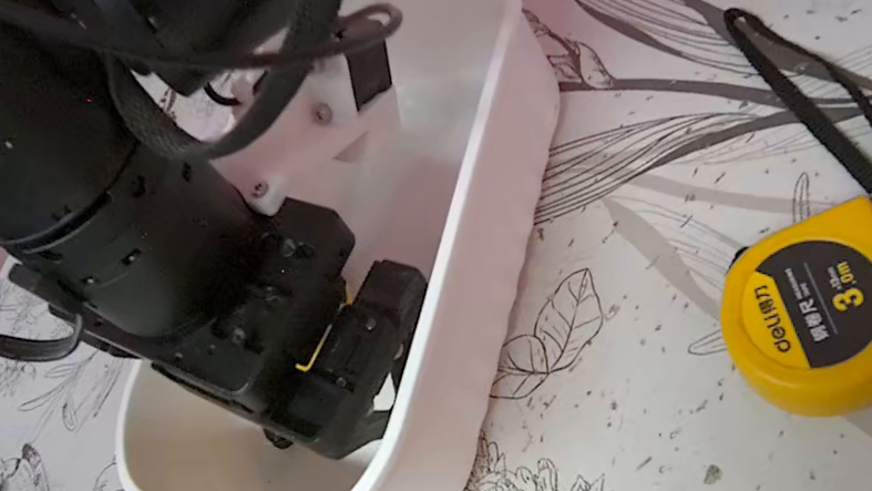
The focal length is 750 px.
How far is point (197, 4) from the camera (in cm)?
16.4
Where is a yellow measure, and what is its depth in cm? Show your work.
Location: (830, 333)
Edge pixels: (780, 232), (863, 406)
Size in the image = √((863 − 780)² + (406 − 232)²) = 193 px
Actual size ≈ 5.6 cm
Distance = focal length × actual size / size in the image = 750 × 5.6 / 193 = 21.8 cm
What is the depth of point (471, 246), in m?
0.270
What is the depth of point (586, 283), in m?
0.303
